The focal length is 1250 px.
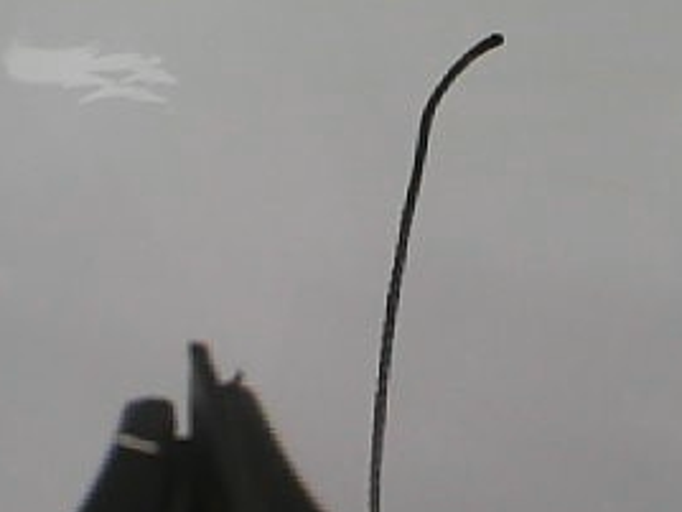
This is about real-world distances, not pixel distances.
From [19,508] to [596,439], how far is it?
22.3 centimetres

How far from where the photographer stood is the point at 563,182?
422 millimetres

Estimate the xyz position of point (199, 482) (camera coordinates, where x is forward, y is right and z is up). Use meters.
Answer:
(0.097, -0.011, -0.017)

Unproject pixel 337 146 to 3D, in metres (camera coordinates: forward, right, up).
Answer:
(0.447, -0.001, 0.039)

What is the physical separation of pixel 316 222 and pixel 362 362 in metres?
0.051

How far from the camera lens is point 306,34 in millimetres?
450

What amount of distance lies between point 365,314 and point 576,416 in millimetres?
76

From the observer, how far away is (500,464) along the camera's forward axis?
0.432 m

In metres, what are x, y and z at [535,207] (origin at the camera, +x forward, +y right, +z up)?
(0.426, 0.063, 0.016)

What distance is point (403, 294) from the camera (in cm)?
44.1

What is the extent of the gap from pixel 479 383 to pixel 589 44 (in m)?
0.117

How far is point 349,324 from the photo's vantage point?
44.7cm

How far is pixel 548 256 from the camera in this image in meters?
0.424

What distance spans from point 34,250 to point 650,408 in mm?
233

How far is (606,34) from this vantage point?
1.369 feet

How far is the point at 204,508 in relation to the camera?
0.311 feet

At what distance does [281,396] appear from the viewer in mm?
457
